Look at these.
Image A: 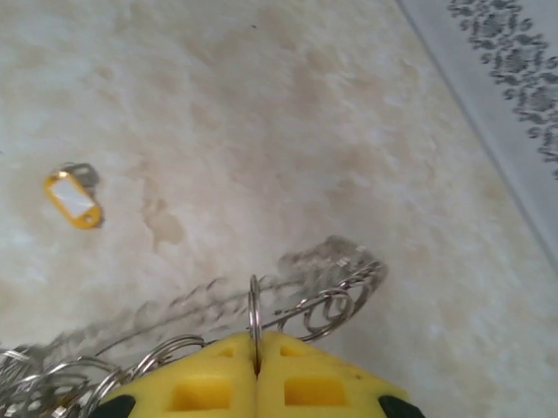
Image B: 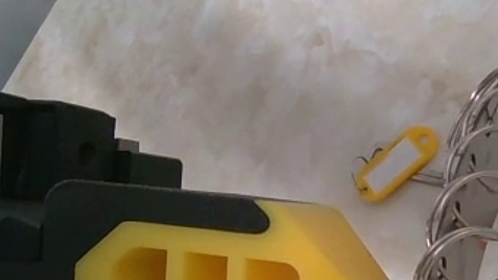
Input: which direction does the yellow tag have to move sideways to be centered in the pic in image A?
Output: right
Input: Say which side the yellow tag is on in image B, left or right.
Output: right
